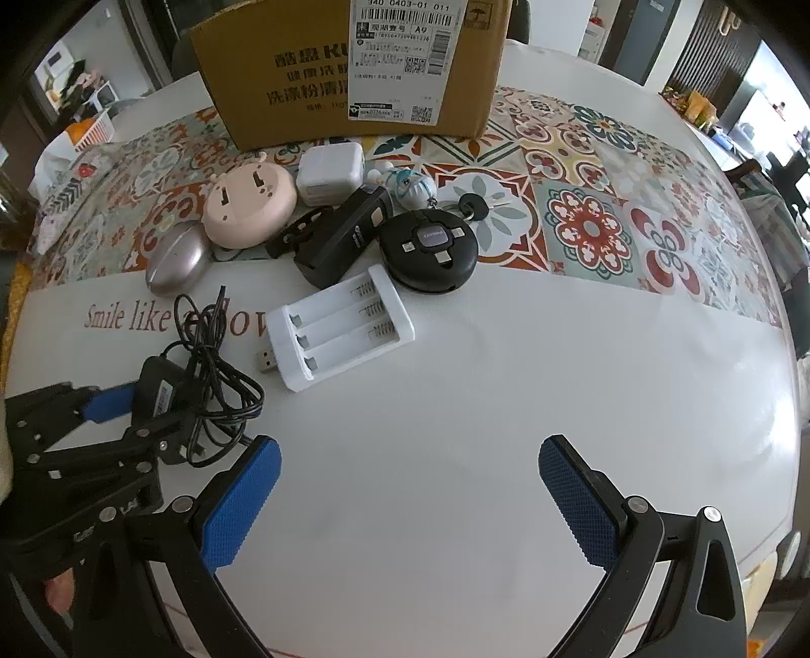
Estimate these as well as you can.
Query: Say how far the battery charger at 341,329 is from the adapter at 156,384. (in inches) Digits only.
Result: 4.6
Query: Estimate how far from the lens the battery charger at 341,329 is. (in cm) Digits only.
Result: 17.2
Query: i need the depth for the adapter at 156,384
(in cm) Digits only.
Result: 13.3
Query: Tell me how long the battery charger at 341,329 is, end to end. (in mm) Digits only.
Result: 74
